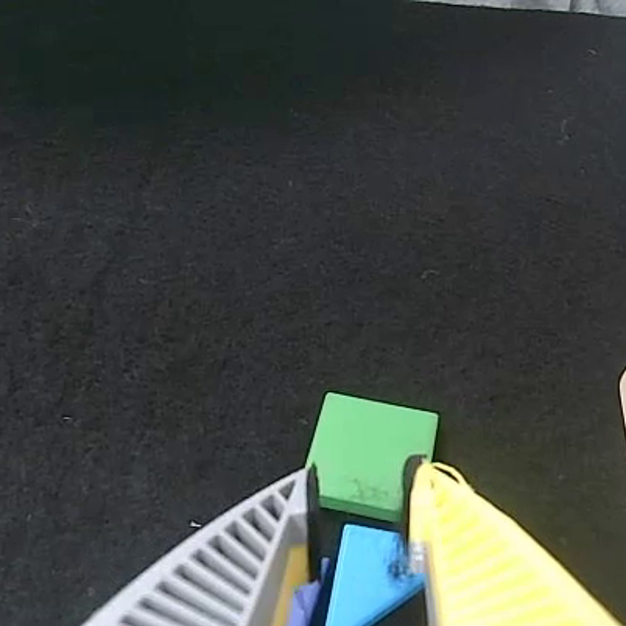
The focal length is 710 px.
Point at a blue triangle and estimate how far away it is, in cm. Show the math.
Pixel: (363, 583)
Opposite edges: (332, 589), (404, 603)
Size in pixels = √((404 − 332)² + (603 − 589)²) = 73 px
Physical size ≈ 1.8 cm
Distance = focal length × physical size / size in pixels = 710 × 1.8 / 73 = 17.5 cm
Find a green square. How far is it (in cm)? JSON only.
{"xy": [371, 443], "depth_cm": 20.3}
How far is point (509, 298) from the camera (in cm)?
25.2
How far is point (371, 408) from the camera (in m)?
0.210
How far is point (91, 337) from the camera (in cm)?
23.1
